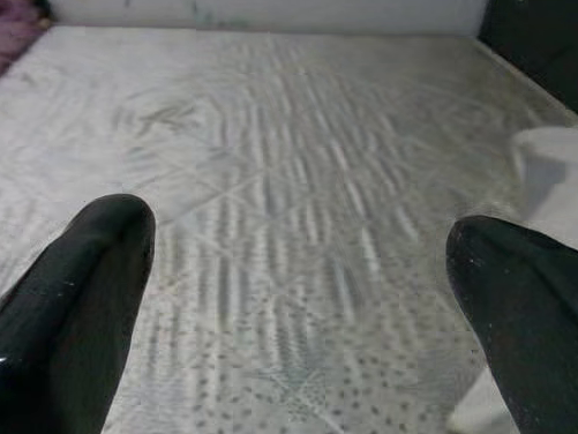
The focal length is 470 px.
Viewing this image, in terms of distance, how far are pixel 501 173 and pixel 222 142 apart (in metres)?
0.507

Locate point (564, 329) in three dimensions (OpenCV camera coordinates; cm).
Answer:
(4.0, 1.6, 6.9)

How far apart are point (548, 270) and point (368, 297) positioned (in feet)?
1.736

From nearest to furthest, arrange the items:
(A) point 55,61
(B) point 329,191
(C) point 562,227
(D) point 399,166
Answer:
1. (C) point 562,227
2. (B) point 329,191
3. (D) point 399,166
4. (A) point 55,61

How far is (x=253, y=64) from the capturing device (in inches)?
45.33

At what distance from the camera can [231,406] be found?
46.5 centimetres

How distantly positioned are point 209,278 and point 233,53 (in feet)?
2.584

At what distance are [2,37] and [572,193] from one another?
120.5 cm

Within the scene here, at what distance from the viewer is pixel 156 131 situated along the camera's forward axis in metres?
0.857

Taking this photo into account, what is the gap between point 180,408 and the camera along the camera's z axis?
45.9cm

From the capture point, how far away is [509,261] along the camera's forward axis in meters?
0.083

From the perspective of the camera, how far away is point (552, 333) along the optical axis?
7.1cm

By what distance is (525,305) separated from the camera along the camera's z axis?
0.078 meters

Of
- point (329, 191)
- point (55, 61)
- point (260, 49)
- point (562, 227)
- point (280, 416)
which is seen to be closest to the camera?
point (280, 416)

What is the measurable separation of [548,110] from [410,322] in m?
0.774

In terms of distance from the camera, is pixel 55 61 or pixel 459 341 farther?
pixel 55 61

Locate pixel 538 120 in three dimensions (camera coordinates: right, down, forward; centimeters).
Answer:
(54.5, -21.2, 103.1)

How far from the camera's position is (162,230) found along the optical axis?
25.66 inches

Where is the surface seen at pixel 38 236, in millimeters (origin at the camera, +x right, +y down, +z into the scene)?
(-339, 26, 622)

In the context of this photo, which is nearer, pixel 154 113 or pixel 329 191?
pixel 329 191

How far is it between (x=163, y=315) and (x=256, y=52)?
0.866 metres

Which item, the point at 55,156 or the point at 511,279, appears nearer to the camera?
the point at 511,279

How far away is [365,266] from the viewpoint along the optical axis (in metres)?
0.634
